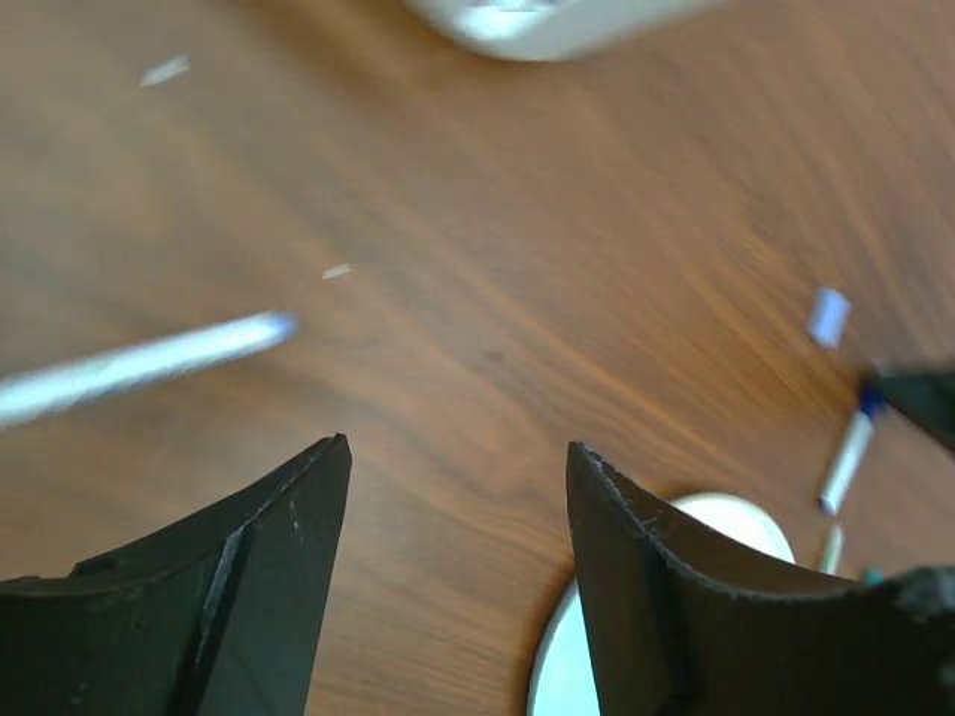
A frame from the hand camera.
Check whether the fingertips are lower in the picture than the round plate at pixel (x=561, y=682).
no
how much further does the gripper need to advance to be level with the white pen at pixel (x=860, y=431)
15 cm
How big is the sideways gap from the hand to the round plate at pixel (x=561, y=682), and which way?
right by 5 cm
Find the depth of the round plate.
31 cm
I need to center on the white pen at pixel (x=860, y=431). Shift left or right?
right
